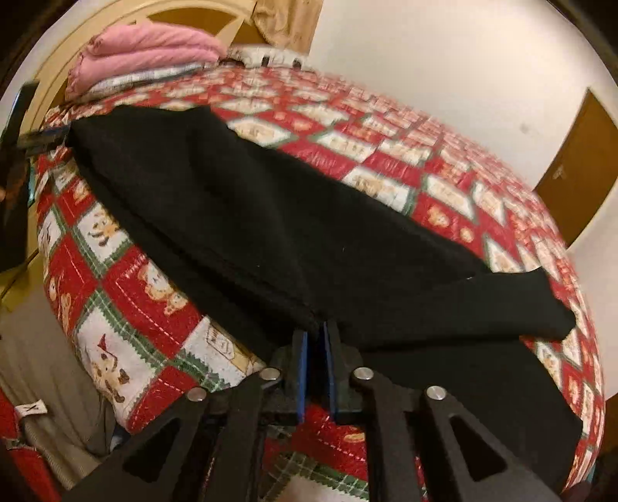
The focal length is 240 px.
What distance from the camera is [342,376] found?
0.249ft

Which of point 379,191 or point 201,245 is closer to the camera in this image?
point 201,245

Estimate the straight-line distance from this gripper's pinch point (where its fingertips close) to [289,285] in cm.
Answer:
2.8

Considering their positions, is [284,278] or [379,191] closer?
[284,278]

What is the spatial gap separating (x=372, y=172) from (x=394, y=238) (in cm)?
14.3

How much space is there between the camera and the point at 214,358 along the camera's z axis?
0.371ft

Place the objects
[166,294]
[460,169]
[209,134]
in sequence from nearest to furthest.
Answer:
[166,294]
[209,134]
[460,169]

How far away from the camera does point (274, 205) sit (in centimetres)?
17.0

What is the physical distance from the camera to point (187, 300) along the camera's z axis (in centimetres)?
12.7

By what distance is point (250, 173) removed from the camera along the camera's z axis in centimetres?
17.0

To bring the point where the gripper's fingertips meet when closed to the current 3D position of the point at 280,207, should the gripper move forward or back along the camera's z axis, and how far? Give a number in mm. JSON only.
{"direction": "forward", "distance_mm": 46}

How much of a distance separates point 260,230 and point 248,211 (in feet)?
0.058

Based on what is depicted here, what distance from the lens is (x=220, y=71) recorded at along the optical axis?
0.612 m

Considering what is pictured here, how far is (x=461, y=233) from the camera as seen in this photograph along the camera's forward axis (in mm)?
225

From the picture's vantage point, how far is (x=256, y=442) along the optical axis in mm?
47

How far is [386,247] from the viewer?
165 mm

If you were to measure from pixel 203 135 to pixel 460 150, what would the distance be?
0.799 m

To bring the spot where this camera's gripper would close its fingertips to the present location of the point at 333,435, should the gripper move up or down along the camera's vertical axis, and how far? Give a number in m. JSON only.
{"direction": "down", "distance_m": 0.054}

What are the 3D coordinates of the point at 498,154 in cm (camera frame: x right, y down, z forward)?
(177.3, -105.0, 153.0)

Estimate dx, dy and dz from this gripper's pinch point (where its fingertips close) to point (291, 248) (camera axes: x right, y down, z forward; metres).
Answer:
(-0.014, -0.048, 0.024)

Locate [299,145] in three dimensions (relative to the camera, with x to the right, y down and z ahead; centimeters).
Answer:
(-1.5, -15.0, 27.1)

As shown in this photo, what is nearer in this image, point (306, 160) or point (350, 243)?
point (350, 243)

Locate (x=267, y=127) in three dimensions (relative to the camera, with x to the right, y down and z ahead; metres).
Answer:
(-0.060, -0.189, 0.283)

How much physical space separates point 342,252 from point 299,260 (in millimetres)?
30

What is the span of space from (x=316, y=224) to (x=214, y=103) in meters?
0.352

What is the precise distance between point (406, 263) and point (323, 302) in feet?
0.230

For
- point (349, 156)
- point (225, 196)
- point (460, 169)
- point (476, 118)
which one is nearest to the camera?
point (225, 196)
